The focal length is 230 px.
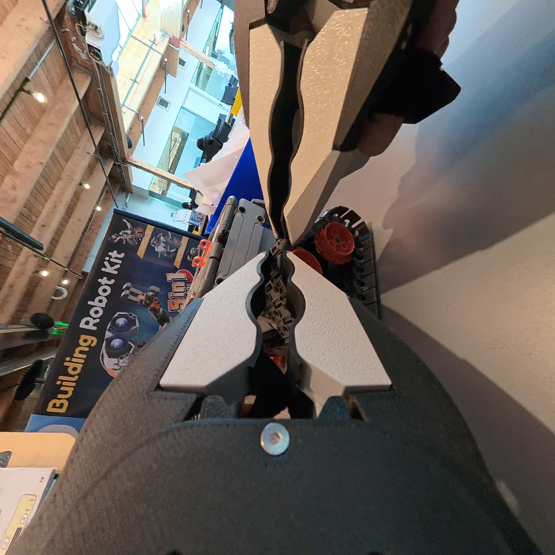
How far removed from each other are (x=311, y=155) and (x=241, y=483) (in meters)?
0.115

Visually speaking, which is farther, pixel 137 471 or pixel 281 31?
pixel 281 31

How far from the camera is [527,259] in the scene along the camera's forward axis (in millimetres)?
104

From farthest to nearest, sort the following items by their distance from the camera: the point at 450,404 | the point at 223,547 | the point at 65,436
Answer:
the point at 65,436
the point at 450,404
the point at 223,547

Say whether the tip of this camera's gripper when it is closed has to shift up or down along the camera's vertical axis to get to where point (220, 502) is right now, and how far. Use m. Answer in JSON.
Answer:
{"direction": "down", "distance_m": 0.055}

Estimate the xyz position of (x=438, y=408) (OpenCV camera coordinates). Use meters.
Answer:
(0.040, 0.033, 0.058)

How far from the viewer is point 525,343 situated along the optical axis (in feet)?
0.317

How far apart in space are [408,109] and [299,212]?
6.3 centimetres

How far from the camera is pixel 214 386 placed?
0.064 m

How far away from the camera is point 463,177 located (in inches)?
5.53

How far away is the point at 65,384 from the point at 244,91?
355mm

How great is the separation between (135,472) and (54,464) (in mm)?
288

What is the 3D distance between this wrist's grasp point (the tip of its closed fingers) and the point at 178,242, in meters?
0.235

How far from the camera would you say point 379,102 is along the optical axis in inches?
3.78

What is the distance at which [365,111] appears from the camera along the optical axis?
0.285 ft

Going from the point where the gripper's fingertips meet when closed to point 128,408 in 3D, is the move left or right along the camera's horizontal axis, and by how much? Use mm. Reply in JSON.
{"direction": "left", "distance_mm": 37}

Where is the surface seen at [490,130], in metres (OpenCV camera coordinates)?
(0.123, -0.085, 0.134)

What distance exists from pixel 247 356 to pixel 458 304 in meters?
0.117

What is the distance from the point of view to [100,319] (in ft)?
0.957

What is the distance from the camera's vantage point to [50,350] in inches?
190.82

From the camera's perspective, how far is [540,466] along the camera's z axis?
0.276ft

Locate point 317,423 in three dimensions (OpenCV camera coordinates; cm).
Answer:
(0.9, 3.3, 5.2)

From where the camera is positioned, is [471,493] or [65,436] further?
[65,436]

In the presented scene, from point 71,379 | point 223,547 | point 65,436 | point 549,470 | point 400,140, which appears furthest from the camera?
point 71,379

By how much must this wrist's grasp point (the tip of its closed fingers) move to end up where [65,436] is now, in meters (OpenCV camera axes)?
(-0.211, 0.174, 0.081)

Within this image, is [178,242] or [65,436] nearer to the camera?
[65,436]
